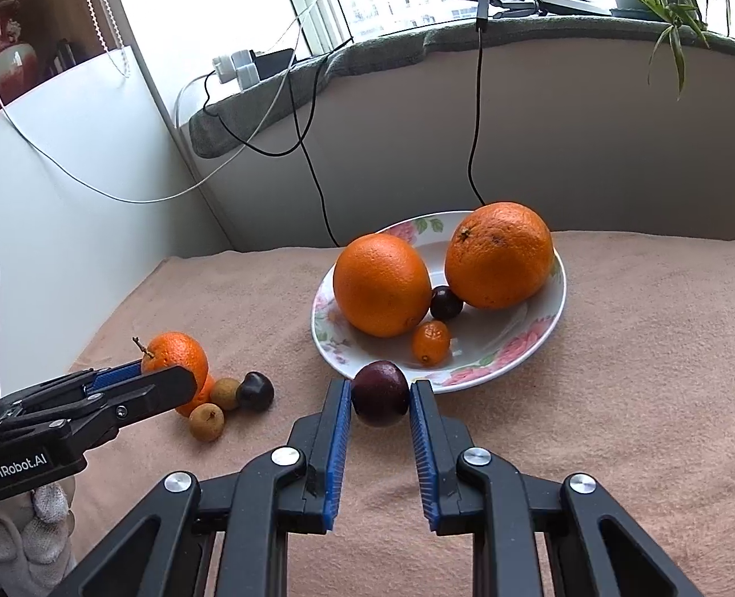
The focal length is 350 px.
* **straight-line distance pixel column 517, row 579 to pixel column 286, row 303 (inches):** 12.0
* **more distant of pixel column 517, row 579 / pixel column 167, row 313:** pixel column 167, row 313
* **measured distance pixel column 167, row 313 to pixel column 523, row 254 (inches):** 15.9
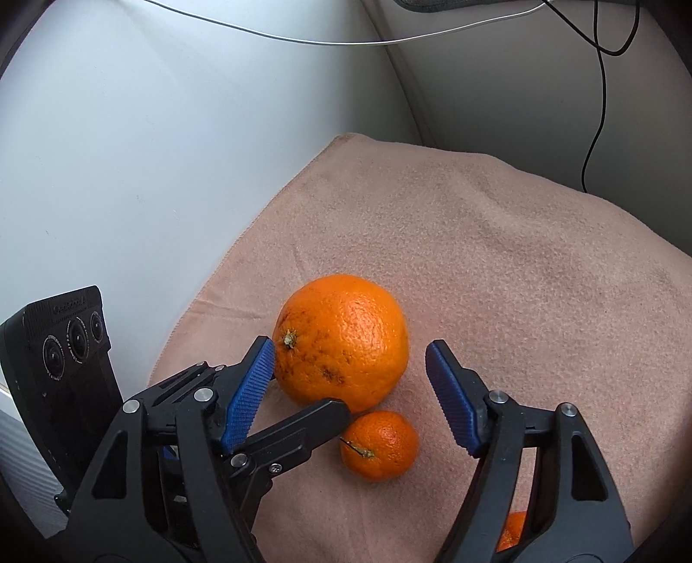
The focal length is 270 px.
* **straight-line distance pixel column 316, row 283 to pixel column 280, row 204 (inches):** 6.0
* **more distant of pixel column 505, row 333 / pixel column 280, row 204:** pixel column 280, row 204
* **measured distance pixel column 505, row 333 to pixel column 470, row 301 (inches):** 1.1
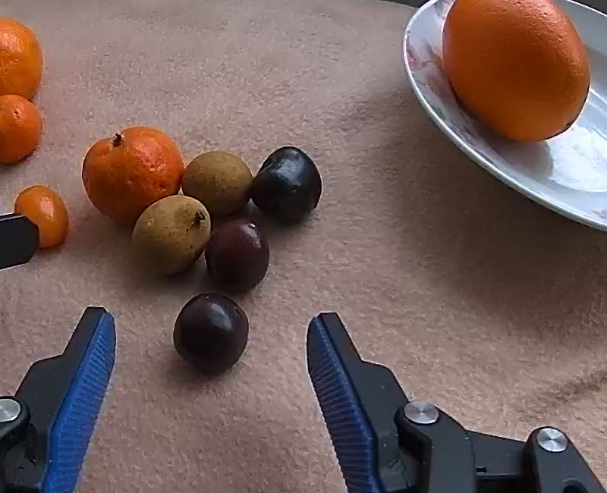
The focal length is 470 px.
* **straight-line distance pixel column 388, row 292 to pixel column 441, row 362 (inches):** 1.3
* **more distant of pixel column 527, row 65 / pixel column 67, row 433:** pixel column 527, row 65
* **measured distance pixel column 328, row 93 to pixel column 527, row 65 (inches):** 3.9
